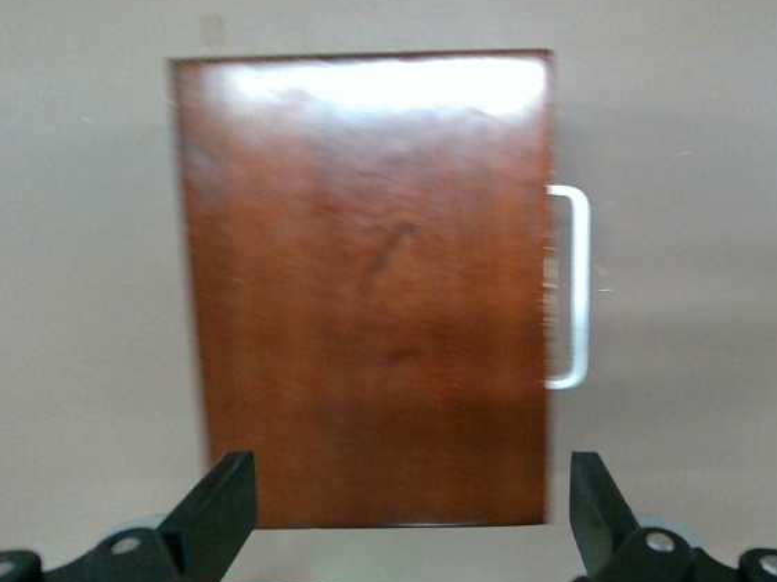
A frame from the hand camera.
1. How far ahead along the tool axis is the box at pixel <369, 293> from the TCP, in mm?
Around 215 mm forward.
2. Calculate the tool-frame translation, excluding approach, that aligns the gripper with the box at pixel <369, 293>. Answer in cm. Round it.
You'd move 4 cm left and 2 cm up.
